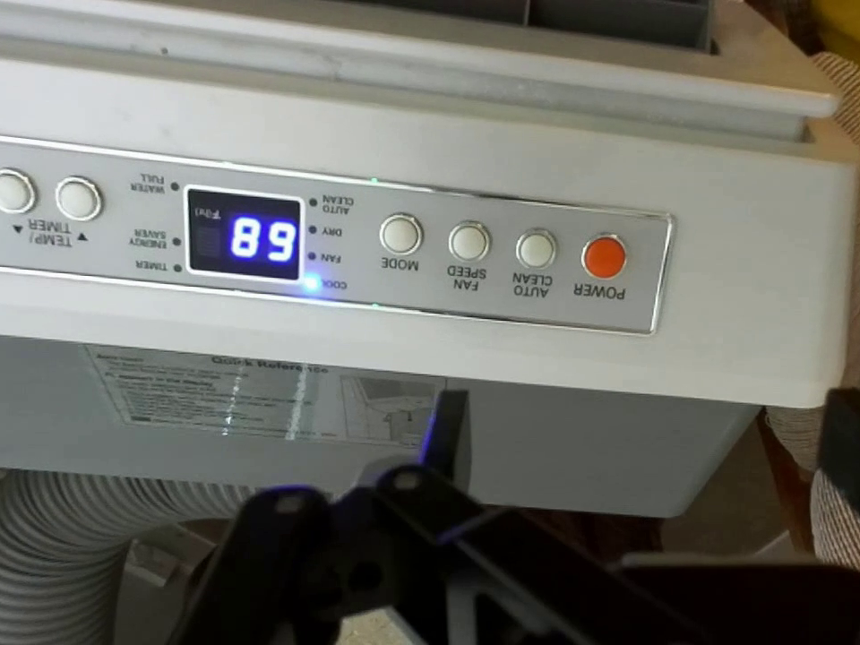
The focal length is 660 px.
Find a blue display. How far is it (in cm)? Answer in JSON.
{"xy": [245, 227], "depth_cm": 24.2}
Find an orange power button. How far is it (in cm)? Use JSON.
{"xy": [604, 256], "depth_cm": 25.2}
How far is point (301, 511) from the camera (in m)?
0.104
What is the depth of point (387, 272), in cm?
24.9
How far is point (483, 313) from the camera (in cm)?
25.6
